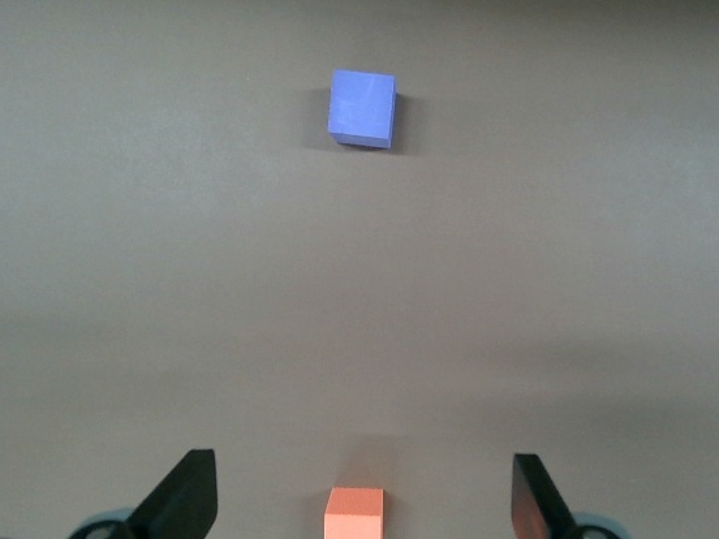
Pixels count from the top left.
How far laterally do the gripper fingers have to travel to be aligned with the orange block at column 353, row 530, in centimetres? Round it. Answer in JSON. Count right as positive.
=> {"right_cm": -4}
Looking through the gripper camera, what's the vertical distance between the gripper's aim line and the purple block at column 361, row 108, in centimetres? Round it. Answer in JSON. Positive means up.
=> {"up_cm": 19}
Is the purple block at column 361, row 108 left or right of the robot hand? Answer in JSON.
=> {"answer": "left"}
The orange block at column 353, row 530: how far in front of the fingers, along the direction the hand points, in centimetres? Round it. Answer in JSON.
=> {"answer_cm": 34}
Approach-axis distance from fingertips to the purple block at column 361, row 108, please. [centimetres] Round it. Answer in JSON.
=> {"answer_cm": 34}
